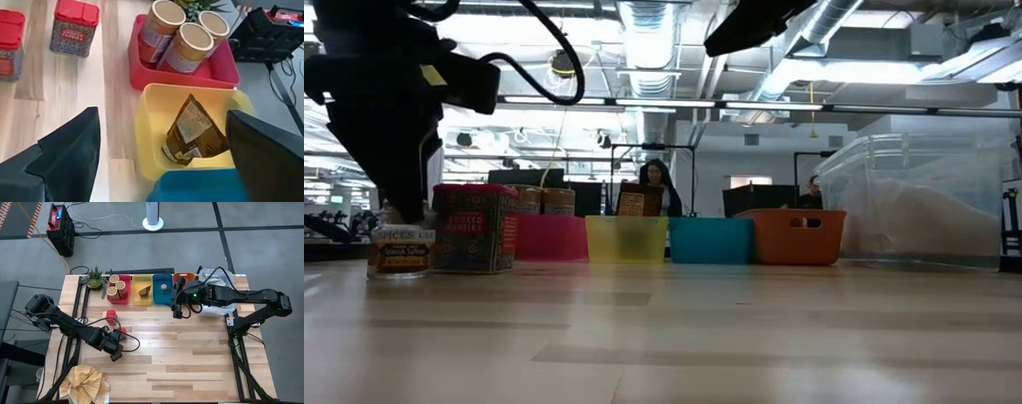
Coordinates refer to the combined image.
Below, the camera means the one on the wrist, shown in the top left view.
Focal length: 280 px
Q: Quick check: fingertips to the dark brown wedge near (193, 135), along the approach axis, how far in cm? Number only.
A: 22.7
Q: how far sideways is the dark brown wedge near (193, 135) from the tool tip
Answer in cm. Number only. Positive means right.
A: +6.1
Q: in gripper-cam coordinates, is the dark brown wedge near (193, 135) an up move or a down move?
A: down
